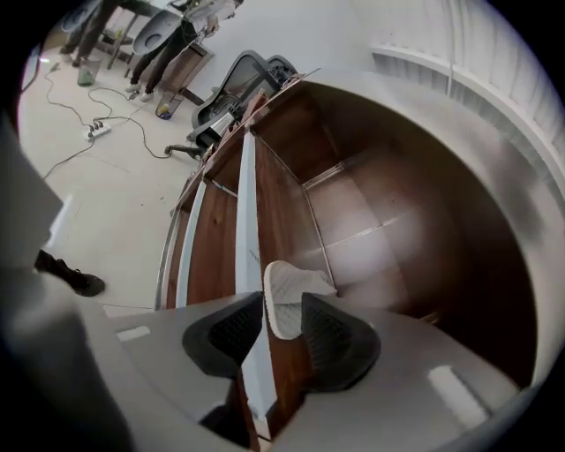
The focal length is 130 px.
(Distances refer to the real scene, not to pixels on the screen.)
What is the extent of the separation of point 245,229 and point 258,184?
0.435 feet

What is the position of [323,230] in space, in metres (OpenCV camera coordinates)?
(0.172, 0.023, 0.565)

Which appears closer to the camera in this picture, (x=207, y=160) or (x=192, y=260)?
(x=192, y=260)

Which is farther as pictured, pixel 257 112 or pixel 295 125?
pixel 295 125

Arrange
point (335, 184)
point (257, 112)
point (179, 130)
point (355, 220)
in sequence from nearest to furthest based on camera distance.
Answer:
1. point (257, 112)
2. point (355, 220)
3. point (335, 184)
4. point (179, 130)

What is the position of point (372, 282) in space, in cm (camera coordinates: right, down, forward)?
(30.3, 19.5, 38.4)

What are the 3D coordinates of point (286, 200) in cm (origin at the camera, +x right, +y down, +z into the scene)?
(0.8, -7.5, 39.8)

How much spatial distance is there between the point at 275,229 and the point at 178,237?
0.64 m

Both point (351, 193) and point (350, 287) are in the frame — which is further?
point (351, 193)

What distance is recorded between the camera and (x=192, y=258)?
370 millimetres

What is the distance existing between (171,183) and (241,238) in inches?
41.82

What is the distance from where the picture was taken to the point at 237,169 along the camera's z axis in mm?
556

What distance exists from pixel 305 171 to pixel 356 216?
0.33 m

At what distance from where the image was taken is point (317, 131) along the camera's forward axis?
0.46m

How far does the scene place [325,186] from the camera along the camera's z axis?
0.65m

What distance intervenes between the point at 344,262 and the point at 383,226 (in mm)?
198

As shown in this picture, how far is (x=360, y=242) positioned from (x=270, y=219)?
373 mm

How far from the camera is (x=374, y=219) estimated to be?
1.485ft

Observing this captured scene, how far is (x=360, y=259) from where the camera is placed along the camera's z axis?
0.44 m

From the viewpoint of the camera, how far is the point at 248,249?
0.18m

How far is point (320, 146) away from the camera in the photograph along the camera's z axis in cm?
52.3

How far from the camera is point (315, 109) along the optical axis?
37.9cm

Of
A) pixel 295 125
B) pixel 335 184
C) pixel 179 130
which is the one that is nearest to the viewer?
pixel 295 125
